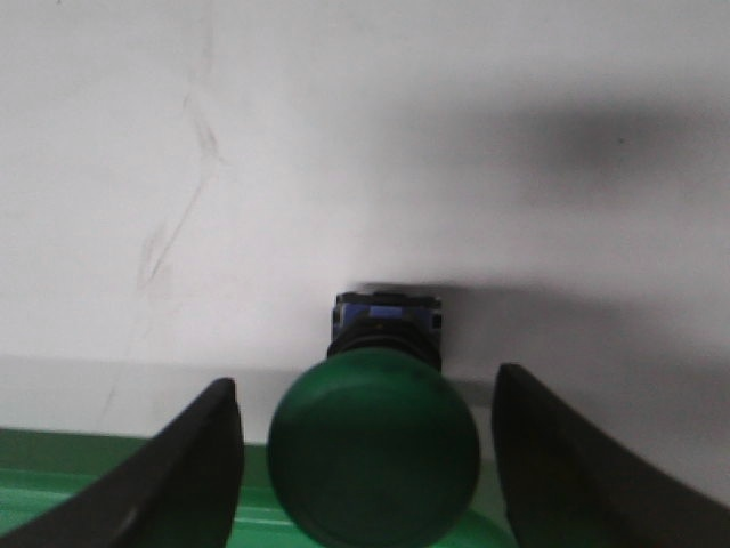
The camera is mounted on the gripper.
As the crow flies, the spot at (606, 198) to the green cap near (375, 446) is 0.111 m.
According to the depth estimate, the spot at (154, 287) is 0.181 m from the camera.
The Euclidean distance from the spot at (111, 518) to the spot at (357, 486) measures 0.046 m.
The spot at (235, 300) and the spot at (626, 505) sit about 0.134 m from each other.
